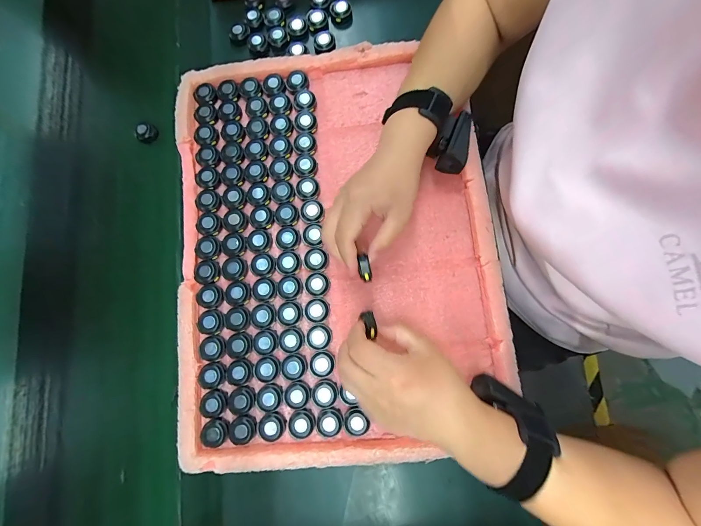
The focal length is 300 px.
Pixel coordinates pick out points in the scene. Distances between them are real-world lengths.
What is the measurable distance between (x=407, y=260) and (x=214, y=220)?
245mm

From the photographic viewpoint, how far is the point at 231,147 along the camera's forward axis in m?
0.396

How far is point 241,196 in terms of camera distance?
15.18 inches

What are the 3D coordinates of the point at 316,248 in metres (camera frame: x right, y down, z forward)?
(-0.041, -0.017, 0.371)

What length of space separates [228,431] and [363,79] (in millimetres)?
470

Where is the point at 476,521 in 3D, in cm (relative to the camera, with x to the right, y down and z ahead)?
(13.5, 27.9, 32.7)

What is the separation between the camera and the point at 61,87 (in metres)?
0.513

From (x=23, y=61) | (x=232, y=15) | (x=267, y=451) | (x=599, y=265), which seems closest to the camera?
(x=599, y=265)

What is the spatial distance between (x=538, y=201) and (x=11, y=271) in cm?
77.1

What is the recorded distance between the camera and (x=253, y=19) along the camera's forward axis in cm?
44.6

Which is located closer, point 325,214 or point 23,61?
point 325,214

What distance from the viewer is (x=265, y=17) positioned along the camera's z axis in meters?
0.444

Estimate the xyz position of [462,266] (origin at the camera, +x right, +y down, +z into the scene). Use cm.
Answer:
(13.4, 0.4, 36.3)

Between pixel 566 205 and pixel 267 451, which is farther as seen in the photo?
pixel 267 451

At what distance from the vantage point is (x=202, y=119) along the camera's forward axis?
408mm

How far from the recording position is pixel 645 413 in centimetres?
97.5

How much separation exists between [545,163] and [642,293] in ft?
0.434

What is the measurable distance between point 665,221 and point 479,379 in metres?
0.199

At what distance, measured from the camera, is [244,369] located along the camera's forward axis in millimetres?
350

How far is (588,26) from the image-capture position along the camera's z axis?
0.224 metres

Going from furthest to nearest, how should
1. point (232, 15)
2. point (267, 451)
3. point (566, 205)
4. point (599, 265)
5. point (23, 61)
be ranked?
point (23, 61) > point (232, 15) > point (267, 451) > point (566, 205) > point (599, 265)

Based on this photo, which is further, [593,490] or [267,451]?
[267,451]

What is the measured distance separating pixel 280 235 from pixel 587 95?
1.048 feet
